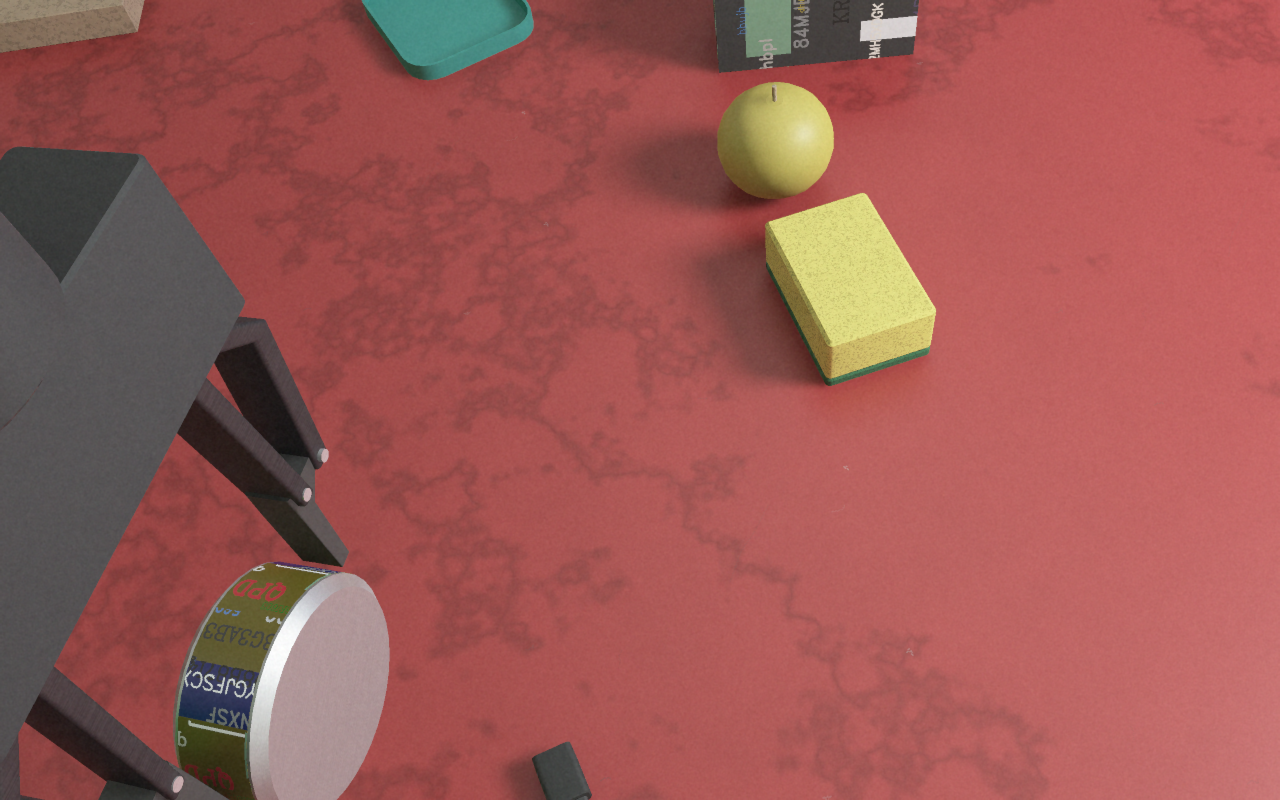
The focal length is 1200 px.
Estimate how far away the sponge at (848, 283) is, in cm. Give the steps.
Real size: about 9.8 cm
Edges: (811, 208), (890, 366)
Apparent size = sqrt((890 - 811)^2 + (366 - 208)^2) = 177 px
Depth = focal length * real size / apparent size = 1200 * 9.8 / 177 = 66.4 cm
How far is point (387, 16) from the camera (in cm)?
84.3
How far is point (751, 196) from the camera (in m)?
0.715
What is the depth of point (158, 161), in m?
0.787
